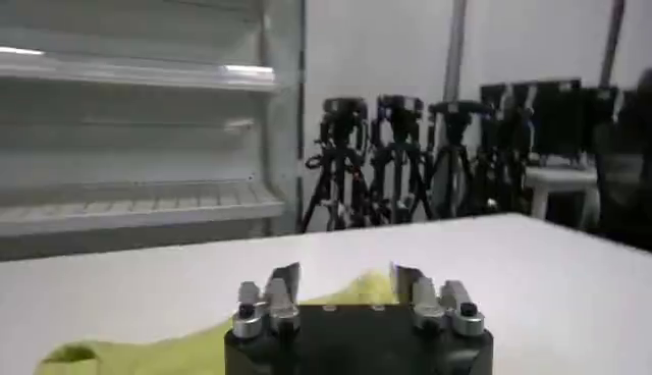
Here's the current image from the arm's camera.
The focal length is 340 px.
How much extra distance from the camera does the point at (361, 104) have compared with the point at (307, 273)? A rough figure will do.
Looks like 2 feet.

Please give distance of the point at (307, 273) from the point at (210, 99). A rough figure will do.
Estimated: 3 feet.

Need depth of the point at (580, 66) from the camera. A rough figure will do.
It's roughly 7 feet from the lens.

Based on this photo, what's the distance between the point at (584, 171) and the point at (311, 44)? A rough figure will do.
The distance is about 5 feet.

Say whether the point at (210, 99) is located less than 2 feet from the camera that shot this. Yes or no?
no

